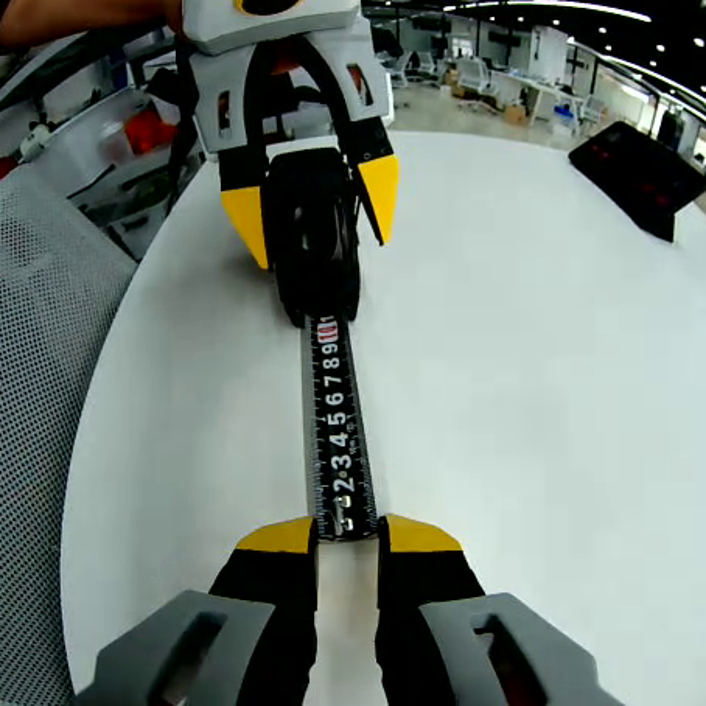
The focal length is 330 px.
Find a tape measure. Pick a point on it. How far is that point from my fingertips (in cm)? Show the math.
Where the fingertips would meet: at (360, 504), depth ≈ 12.5 cm
Tape measure: at (336, 445), depth ≈ 13.5 cm
Forward = object depth − fingertip depth = 13.5 − 12.5 = 1.0 cm
Right of the fingertips ≈ -1.0 cm
Down from the fingertips ≈ -2.3 cm
Distance = √(forward² + right² + down²) = √(1.0² + (-1.0)² + (-2.3)²) = 2.7 cm
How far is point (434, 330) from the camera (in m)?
0.19
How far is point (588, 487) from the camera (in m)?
0.12
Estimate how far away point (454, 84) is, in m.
3.00
